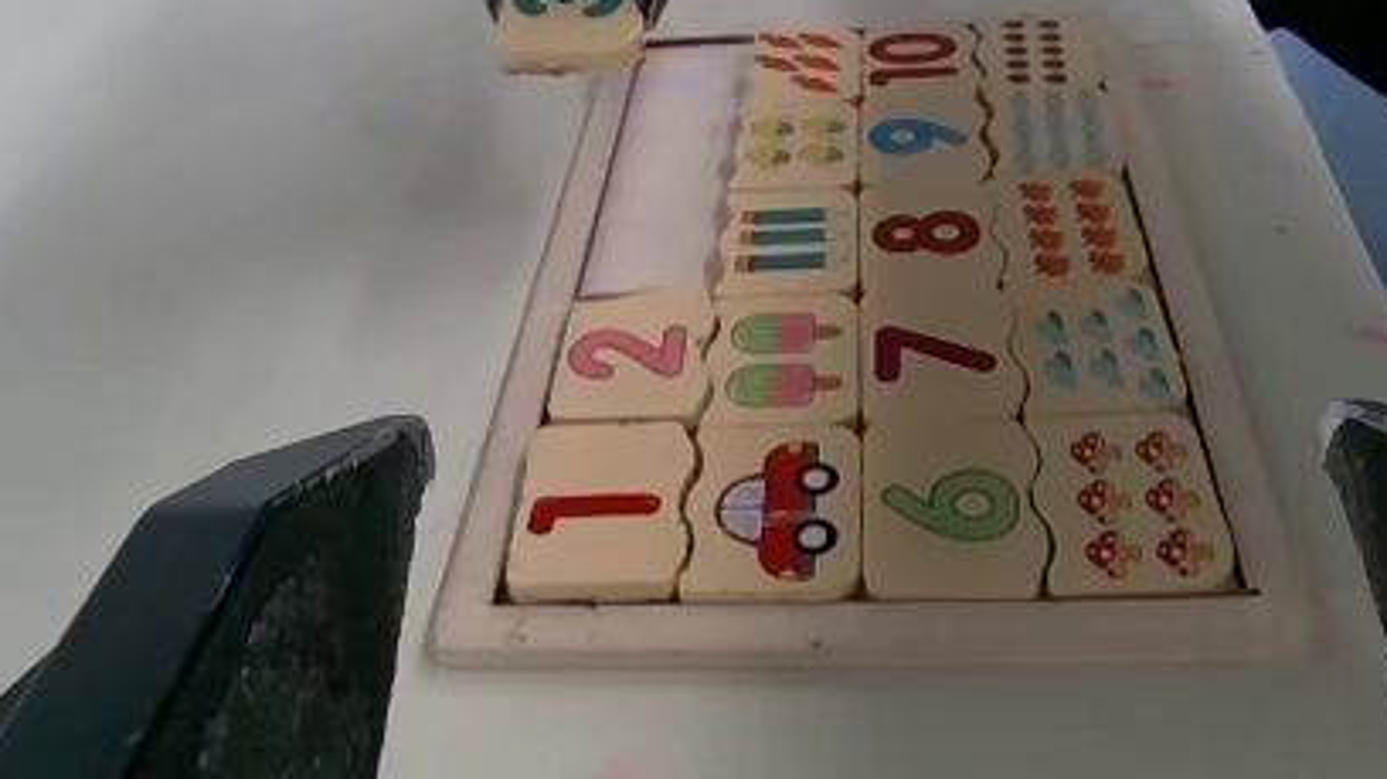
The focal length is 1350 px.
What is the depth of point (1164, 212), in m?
0.274
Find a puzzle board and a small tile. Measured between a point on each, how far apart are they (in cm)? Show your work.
Puzzle board: pixel (871, 392), depth ≈ 23.4 cm
Small tile: pixel (773, 505), depth ≈ 21.5 cm
Difference across the image ≈ 2.4 cm
Depth difference = 23.4 − 21.5 = 1.9 cm
Total distance = √(difference across the image² + depth difference²) = √(2.4² + 1.9²) = 3.1 cm
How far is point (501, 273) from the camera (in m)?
0.279
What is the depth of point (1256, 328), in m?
0.247
